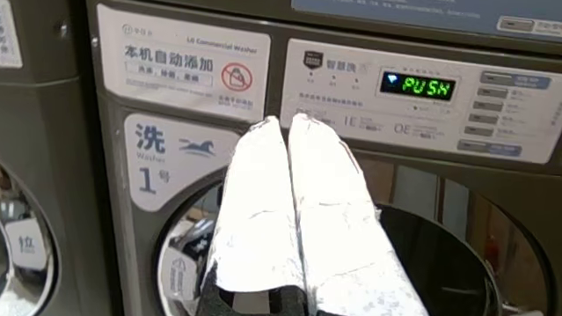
The estimated depth of the surface at (127, 175) from the camera is 72.3 cm.
The estimated depth of the surface at (448, 301) from the camera is 79.6 cm.
The estimated depth of the surface at (552, 223) from the camera is 68.2 cm.
The estimated depth of the surface at (32, 18) from the camera is 63.2 cm.
The estimated depth of the surface at (538, 215) from the camera is 67.7 cm.
The estimated depth of the surface at (107, 121) from the camera is 69.1 cm.
Seen from the camera, the surface at (559, 253) lies at a depth of 71.4 cm.
